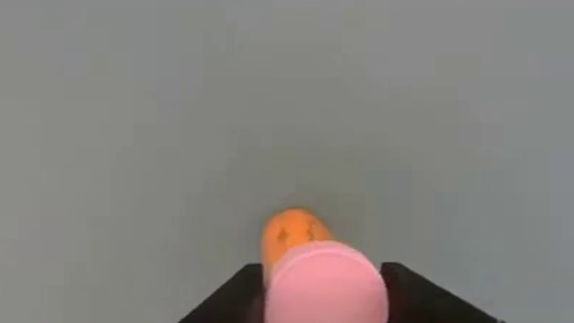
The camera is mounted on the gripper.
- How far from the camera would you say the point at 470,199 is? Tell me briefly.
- Somewhere near 153 millimeters.
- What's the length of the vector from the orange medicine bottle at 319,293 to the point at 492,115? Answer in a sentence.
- They're about 91 millimeters apart.
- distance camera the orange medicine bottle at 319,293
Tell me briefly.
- 95 millimeters from the camera.
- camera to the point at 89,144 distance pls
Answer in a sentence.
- It's roughly 161 millimeters from the lens.
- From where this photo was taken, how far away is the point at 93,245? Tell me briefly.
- 164 millimeters from the camera.
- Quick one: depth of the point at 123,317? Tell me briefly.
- 165 millimeters or so.
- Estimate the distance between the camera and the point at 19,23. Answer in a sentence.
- The camera is 160 millimeters from the point at 19,23.
